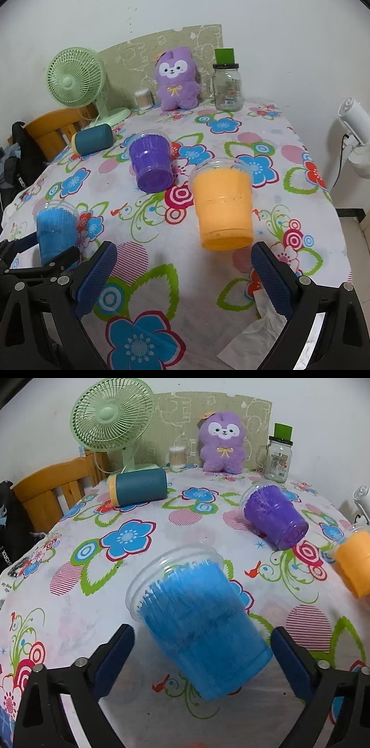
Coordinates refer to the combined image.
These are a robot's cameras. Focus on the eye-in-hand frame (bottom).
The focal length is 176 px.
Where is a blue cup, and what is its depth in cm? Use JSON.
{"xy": [197, 623], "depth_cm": 8.7}
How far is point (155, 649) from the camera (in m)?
0.13
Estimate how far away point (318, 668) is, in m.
0.06
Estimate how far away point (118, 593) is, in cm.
16.8
